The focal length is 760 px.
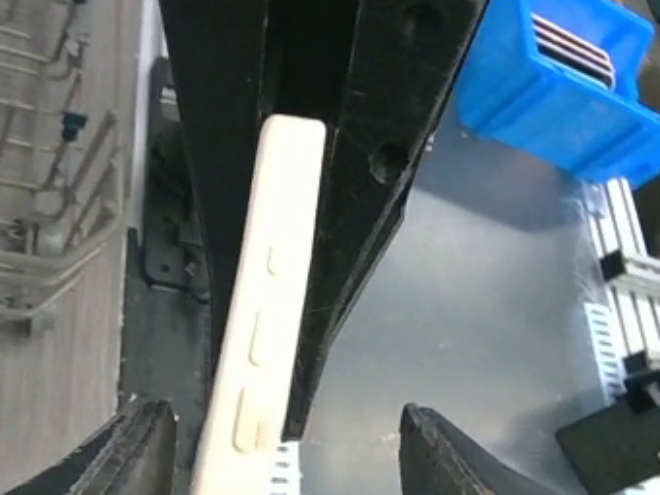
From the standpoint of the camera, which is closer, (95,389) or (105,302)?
(95,389)

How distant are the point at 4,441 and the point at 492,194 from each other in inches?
20.33

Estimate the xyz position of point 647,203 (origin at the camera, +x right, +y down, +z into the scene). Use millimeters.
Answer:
(412, -55, 1010)

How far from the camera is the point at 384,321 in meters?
0.613

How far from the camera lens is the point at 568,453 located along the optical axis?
65.3 centimetres

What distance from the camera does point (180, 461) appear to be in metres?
0.468

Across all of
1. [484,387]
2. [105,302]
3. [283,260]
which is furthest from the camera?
[484,387]

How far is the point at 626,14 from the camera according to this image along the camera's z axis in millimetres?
839

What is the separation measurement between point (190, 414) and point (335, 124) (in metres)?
0.363

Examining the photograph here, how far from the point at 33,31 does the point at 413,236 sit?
0.344m

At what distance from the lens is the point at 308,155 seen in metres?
0.142

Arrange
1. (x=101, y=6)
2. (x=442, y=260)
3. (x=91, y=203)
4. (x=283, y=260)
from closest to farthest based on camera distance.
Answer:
(x=283, y=260) < (x=91, y=203) < (x=101, y=6) < (x=442, y=260)

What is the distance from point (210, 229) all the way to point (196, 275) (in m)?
0.366

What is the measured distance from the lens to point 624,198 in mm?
894

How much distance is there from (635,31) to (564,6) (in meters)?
0.097

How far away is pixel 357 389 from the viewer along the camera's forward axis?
567mm

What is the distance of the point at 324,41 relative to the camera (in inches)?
6.59

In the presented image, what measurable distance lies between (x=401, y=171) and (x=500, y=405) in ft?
1.678

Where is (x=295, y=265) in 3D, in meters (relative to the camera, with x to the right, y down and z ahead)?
(-0.006, 0.003, 0.130)

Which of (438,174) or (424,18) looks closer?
(424,18)

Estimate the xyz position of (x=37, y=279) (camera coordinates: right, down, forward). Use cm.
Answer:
(-13.3, 1.5, 34.1)

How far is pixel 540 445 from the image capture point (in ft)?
2.111

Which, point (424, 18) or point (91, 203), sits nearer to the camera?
point (424, 18)
